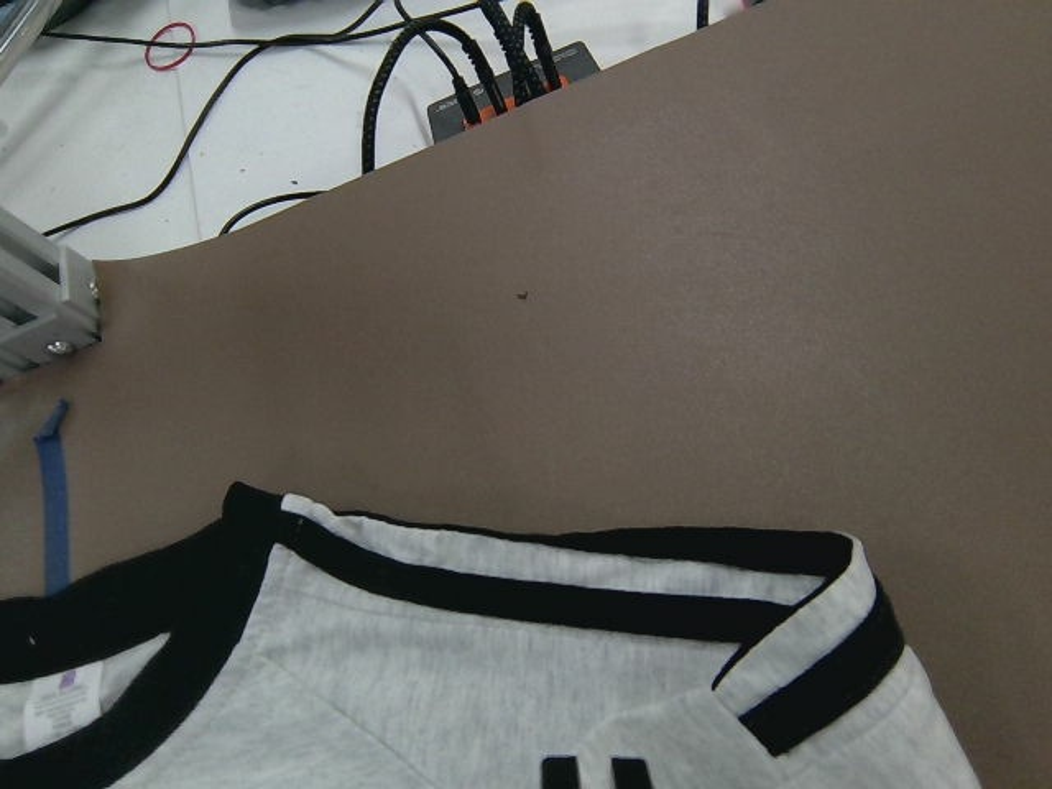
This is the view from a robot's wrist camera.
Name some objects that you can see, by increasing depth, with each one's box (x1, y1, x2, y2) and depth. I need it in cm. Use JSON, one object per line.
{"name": "gray metal frame", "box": [0, 209, 100, 380], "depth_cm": 27.3}
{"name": "blue tape strip", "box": [33, 399, 71, 595], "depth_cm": 28.6}

